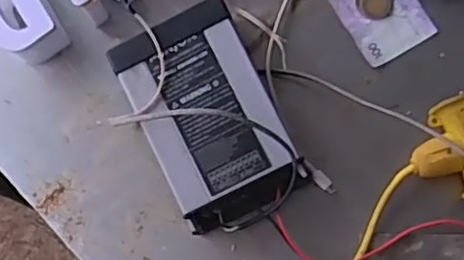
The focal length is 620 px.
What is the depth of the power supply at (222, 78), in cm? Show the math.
Endpoints: (162, 22), (257, 221)
Actual size ≈ 19.5 cm
Size in the image = √((257 - 162)² + (221 - 22)²) = 221 px
Distance from the camera = focal length × actual size / size in the image = 620 × 19.5 / 221 = 54.7 cm
